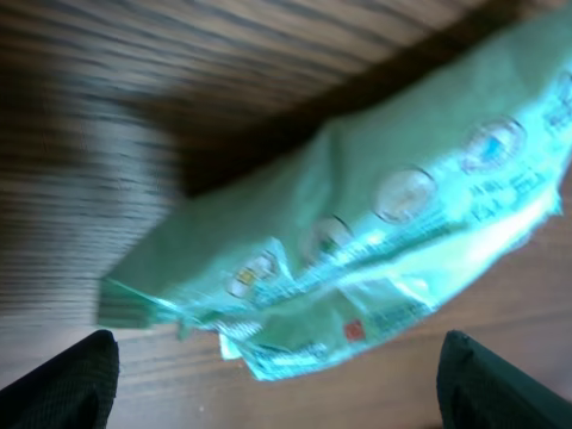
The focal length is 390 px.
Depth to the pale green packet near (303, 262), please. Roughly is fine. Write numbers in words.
Eighty-two millimetres.

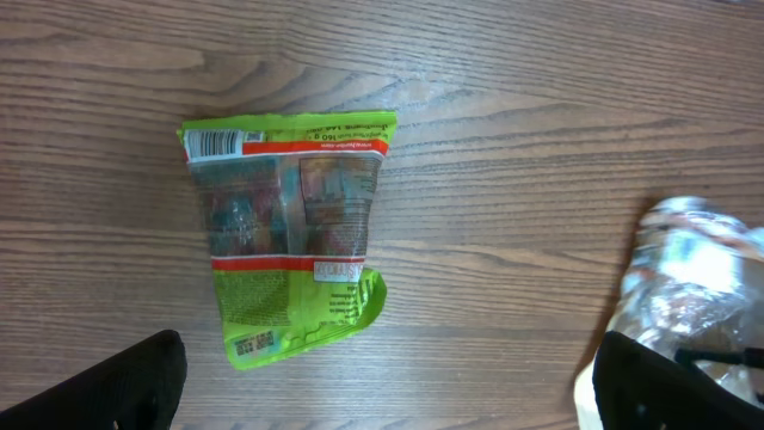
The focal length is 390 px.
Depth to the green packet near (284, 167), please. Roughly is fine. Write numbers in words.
Two hundred forty-five millimetres.

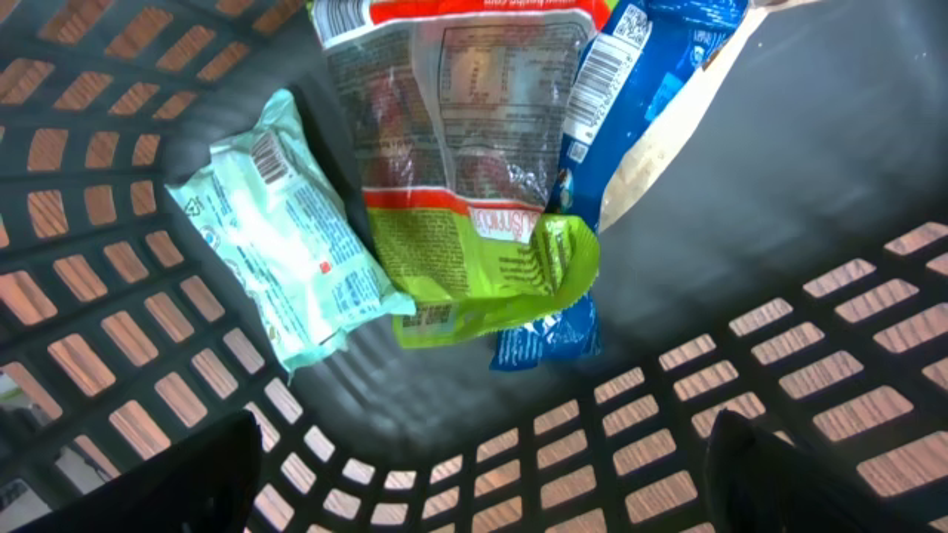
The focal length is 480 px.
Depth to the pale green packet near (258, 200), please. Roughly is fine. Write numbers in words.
Two hundred thirty millimetres.

